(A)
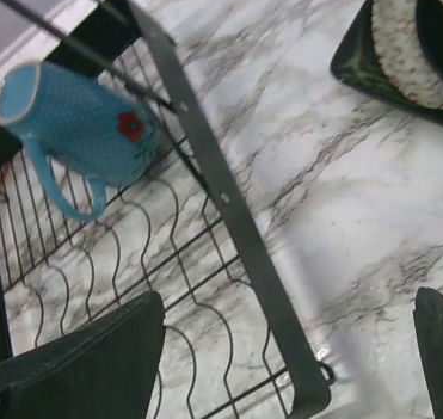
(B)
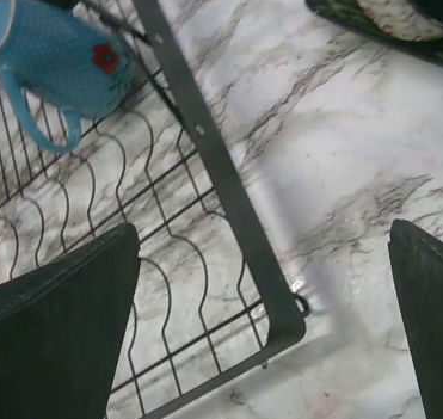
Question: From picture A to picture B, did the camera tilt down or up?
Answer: Down.

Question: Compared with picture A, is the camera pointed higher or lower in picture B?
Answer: Lower.

